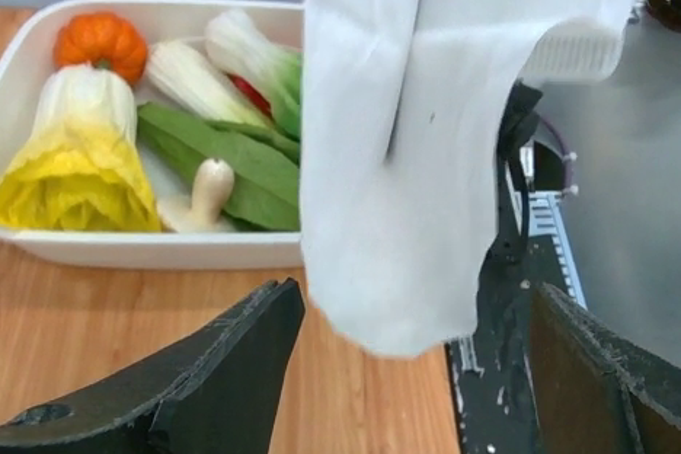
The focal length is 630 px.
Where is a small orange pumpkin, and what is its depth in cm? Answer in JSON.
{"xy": [99, 40], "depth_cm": 57.1}
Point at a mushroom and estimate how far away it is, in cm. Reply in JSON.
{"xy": [189, 214], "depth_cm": 51.0}
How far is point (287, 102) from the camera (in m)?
0.547
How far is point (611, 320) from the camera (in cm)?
55.8
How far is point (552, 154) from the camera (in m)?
0.650
